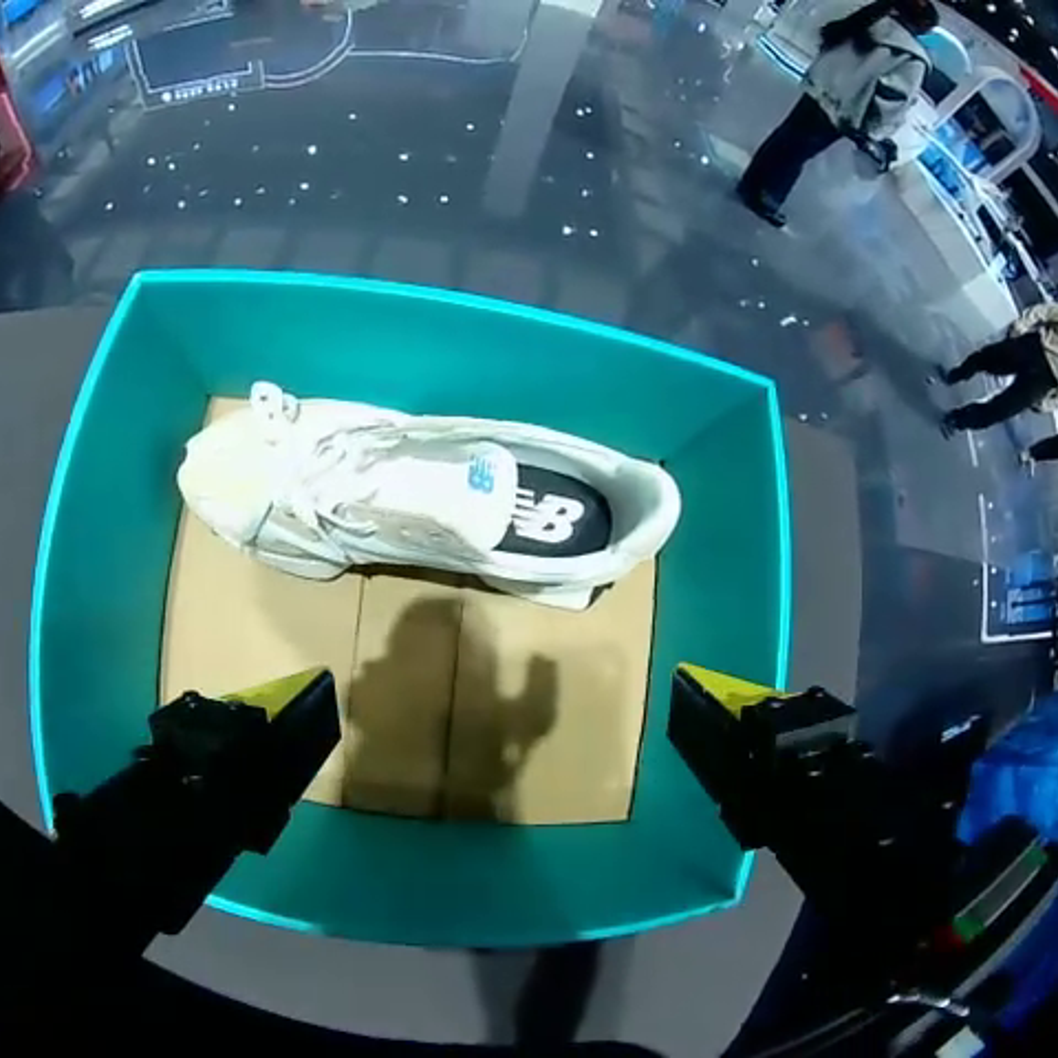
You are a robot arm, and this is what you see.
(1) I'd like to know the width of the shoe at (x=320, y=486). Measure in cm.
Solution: 7.3 cm
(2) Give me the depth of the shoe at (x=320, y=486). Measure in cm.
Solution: 21.2 cm
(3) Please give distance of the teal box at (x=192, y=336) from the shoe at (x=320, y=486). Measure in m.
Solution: 0.137 m
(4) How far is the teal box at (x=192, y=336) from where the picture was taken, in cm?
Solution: 22.3 cm
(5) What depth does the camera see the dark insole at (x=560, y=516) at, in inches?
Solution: 11.2 in
